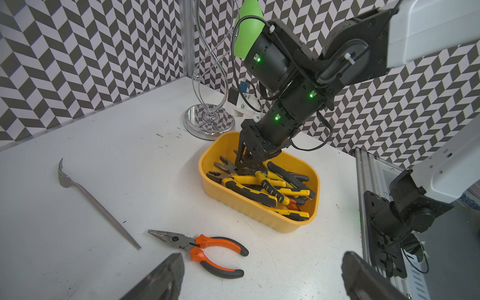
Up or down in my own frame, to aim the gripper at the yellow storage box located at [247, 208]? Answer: down
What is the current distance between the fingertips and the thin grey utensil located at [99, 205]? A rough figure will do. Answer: 328 millimeters
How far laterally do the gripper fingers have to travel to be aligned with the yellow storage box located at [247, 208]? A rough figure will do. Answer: left by 14 millimeters
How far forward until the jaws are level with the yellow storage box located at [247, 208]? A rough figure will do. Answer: 177 millimeters
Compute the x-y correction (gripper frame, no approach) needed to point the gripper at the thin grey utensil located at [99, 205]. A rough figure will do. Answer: left by 266 millimeters, down by 105 millimeters
